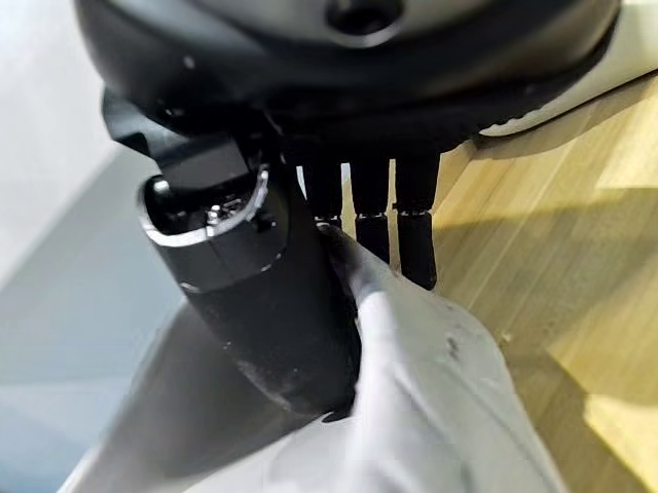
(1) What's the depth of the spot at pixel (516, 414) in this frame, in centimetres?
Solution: 7.3
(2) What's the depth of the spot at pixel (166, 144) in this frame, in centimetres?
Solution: 5.6
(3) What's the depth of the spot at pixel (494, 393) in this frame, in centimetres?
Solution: 6.7
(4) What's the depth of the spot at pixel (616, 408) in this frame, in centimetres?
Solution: 10.1
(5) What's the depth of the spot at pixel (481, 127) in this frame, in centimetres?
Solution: 6.3
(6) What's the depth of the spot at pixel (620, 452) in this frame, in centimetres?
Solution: 9.4
